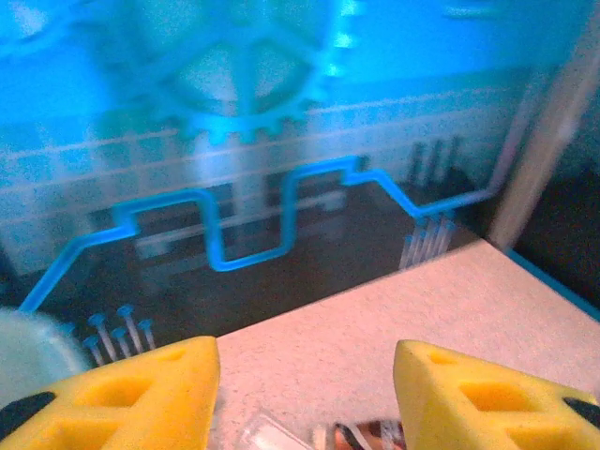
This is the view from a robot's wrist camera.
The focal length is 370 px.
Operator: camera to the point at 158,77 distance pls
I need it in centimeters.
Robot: about 37.2 centimeters
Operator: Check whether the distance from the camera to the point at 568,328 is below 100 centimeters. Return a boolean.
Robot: true
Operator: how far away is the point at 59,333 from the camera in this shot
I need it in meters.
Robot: about 0.275 meters
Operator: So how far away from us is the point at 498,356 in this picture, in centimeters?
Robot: about 61.3 centimeters
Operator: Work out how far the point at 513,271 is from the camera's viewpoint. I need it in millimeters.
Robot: about 784 millimeters
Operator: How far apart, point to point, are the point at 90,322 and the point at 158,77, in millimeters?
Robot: about 340 millimeters
